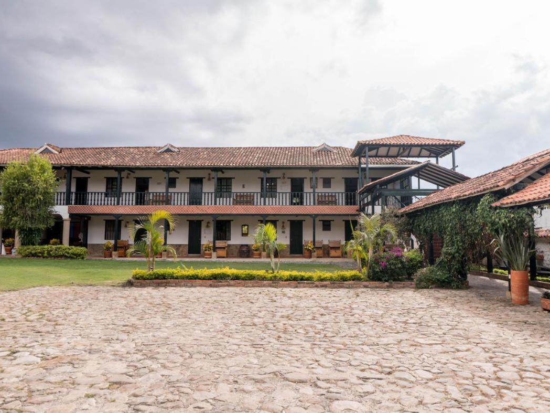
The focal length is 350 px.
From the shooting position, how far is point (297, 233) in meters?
22.8

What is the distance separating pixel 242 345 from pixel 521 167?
889 centimetres

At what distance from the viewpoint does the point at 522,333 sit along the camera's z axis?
5450 mm

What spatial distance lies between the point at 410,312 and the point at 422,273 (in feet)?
13.5

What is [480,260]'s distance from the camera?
413 inches

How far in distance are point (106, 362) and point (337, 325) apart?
3568 mm

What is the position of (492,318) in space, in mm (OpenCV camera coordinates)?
(4107, 2124, 6475)

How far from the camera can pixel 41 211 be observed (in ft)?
64.9

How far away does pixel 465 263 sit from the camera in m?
10.3

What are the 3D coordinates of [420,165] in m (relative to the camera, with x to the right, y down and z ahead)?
(5.94, -1.69, 14.16)

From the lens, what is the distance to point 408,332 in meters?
5.61

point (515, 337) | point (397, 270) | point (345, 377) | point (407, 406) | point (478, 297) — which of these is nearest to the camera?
point (407, 406)

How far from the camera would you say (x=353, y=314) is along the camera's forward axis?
6.99 meters

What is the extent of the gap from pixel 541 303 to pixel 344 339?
480cm

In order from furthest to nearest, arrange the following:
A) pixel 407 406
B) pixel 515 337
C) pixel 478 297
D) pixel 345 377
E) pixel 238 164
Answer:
1. pixel 238 164
2. pixel 478 297
3. pixel 515 337
4. pixel 345 377
5. pixel 407 406

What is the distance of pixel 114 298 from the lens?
8.93 m

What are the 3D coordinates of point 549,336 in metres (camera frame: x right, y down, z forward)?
(4.26, 2.01, 5.26)

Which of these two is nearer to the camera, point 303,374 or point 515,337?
point 303,374

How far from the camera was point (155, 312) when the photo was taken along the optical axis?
732 centimetres

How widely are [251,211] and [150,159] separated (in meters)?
7.46

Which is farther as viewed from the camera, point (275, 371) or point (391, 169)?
point (391, 169)

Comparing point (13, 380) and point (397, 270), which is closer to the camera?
point (13, 380)

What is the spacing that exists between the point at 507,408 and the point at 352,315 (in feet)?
12.9
